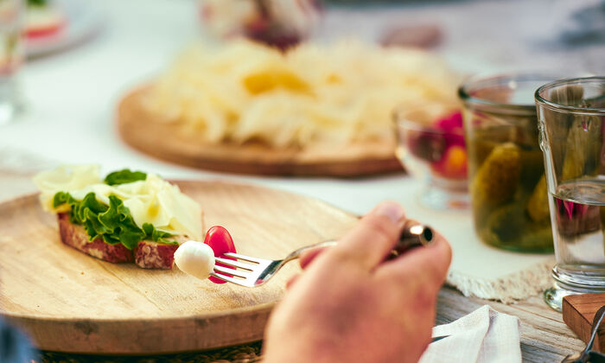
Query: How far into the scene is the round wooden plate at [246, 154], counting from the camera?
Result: Approx. 107.5 cm
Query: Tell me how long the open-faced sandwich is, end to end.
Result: Approx. 11.6 cm
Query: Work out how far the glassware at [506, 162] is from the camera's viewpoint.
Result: Approx. 81.2 cm
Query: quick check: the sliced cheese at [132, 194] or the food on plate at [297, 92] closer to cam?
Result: The sliced cheese
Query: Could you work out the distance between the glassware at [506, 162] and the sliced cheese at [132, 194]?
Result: Approx. 25.9 cm
